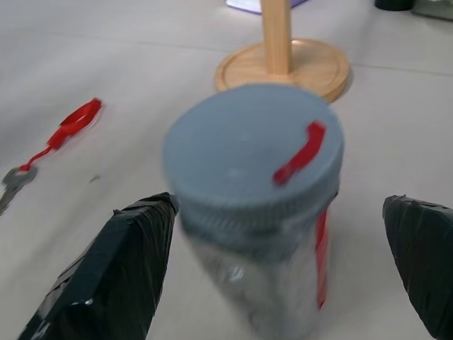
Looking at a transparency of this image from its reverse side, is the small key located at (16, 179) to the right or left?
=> right
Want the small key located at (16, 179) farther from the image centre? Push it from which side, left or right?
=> right
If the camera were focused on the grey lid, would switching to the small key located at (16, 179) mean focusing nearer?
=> no
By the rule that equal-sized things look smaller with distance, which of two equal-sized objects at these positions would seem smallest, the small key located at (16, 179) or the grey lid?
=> the small key
